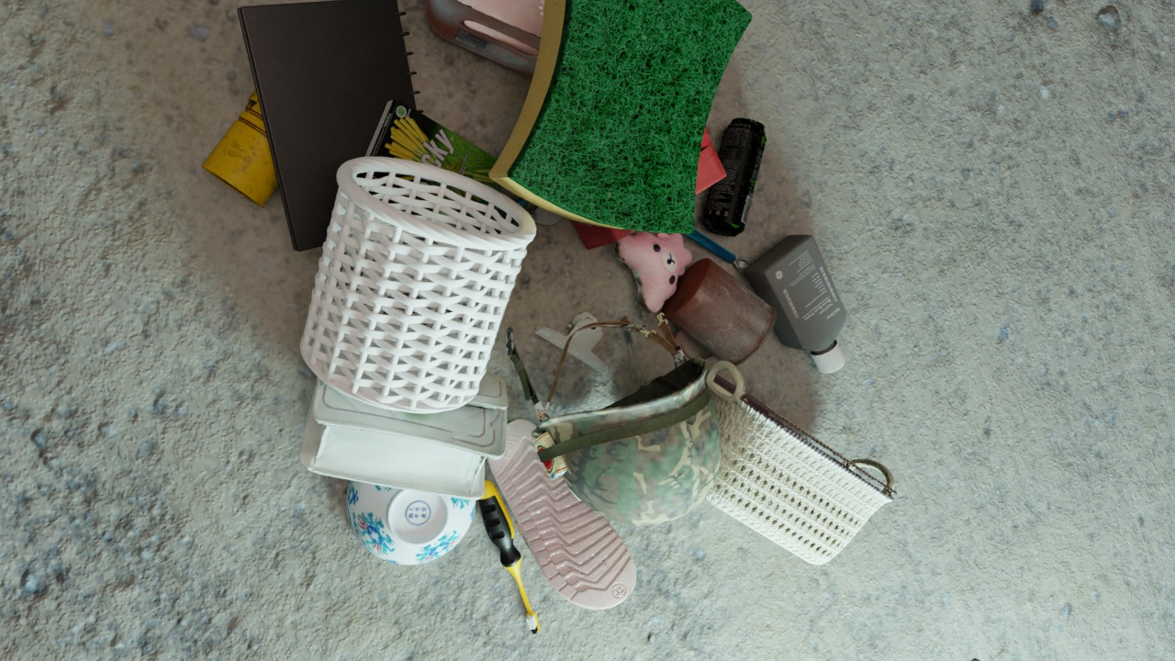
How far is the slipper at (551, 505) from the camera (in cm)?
96.7
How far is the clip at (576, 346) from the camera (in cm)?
98.5
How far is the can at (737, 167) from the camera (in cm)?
102.1
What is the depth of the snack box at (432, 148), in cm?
90.5
